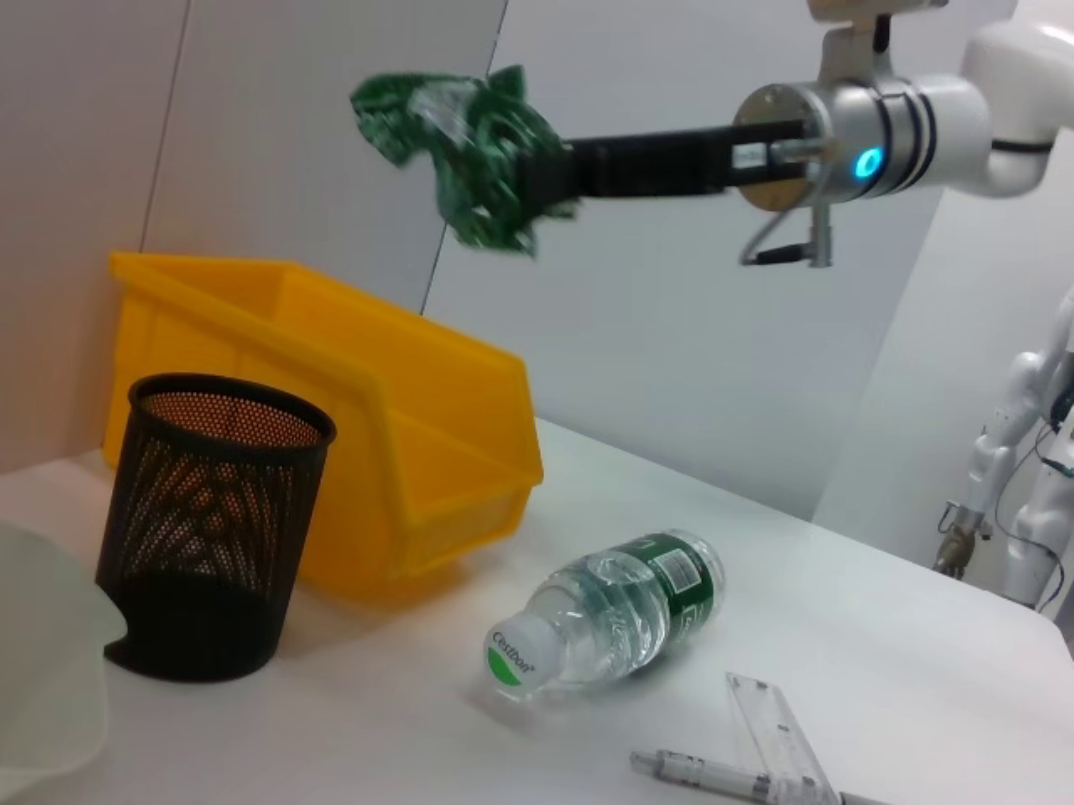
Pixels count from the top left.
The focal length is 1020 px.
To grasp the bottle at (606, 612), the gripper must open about 0.057 m.
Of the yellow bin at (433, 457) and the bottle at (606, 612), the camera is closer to the bottle.
